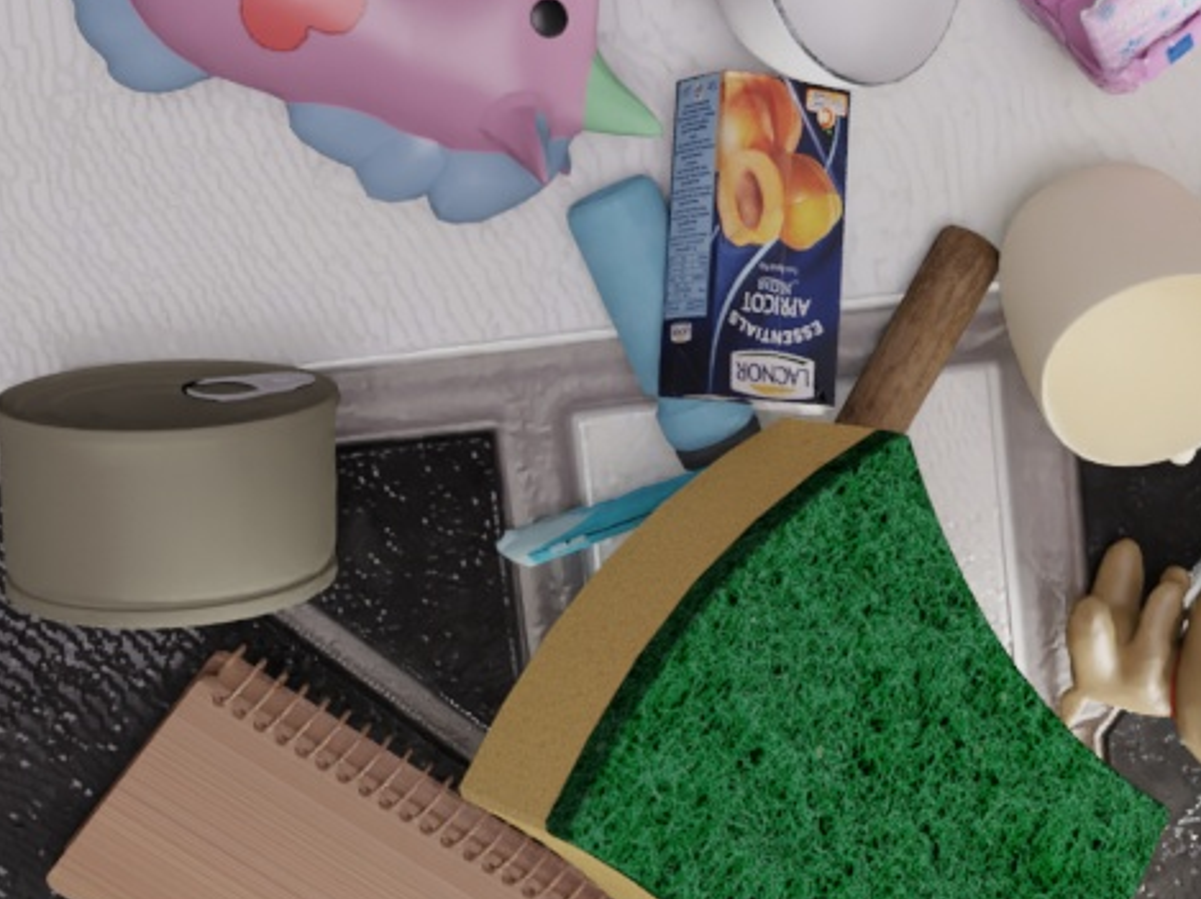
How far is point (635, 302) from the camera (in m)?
0.931
